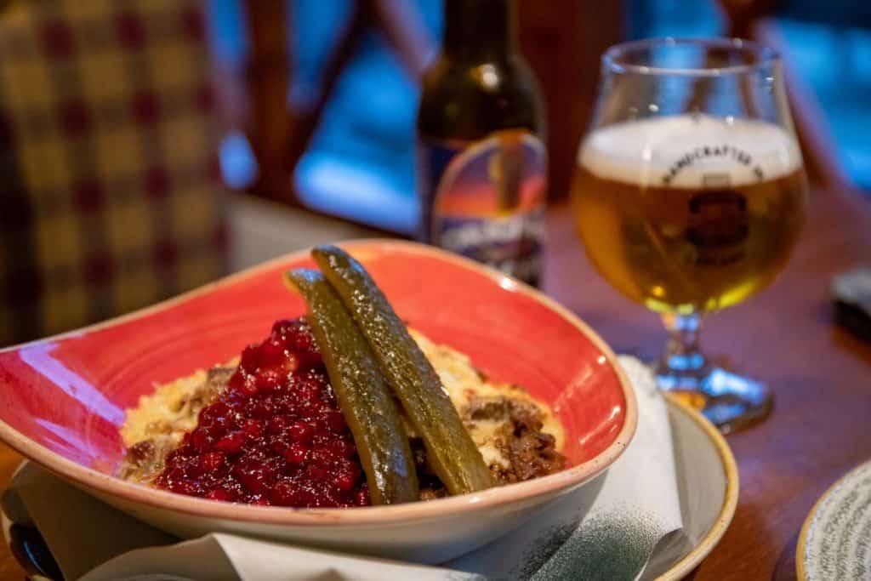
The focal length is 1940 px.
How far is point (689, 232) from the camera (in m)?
0.78
